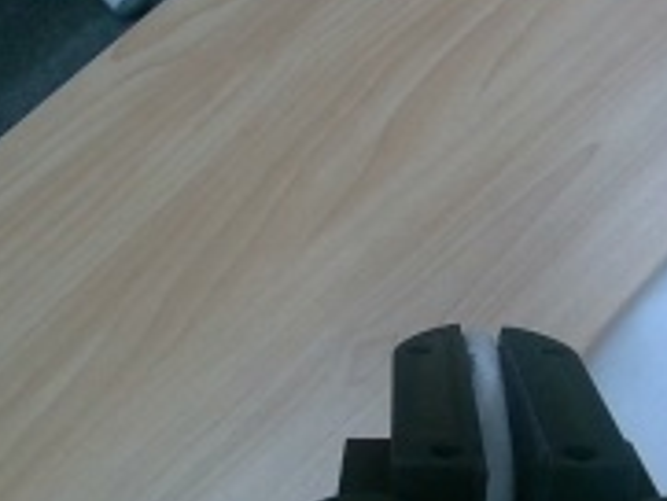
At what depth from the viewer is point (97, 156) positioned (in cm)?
33.2

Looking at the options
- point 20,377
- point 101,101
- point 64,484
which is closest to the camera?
point 64,484

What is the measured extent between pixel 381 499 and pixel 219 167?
248 mm

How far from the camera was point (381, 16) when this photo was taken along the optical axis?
31.9 cm

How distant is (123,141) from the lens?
0.331 m

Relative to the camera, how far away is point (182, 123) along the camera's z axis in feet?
1.071

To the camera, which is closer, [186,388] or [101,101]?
[186,388]

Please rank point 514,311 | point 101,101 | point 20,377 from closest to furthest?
1. point 514,311
2. point 20,377
3. point 101,101

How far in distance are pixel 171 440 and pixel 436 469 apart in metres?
0.203

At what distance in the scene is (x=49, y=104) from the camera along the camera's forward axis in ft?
1.164

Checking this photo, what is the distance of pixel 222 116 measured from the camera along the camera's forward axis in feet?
1.055

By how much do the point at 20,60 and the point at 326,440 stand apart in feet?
4.669

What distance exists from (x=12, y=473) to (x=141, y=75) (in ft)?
0.545

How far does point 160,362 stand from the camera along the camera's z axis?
0.911 feet

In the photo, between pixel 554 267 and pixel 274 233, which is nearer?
pixel 554 267

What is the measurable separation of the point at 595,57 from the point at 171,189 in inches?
6.37

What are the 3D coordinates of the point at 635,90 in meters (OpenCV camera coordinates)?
(0.102, -0.054, 0.268)

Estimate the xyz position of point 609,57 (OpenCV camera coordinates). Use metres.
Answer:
(0.096, -0.067, 0.278)

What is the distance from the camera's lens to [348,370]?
254 mm

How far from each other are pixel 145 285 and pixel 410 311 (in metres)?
0.100

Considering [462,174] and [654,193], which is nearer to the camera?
[654,193]

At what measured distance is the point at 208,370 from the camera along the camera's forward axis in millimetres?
271

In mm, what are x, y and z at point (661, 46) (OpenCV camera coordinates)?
(113, -70, 273)
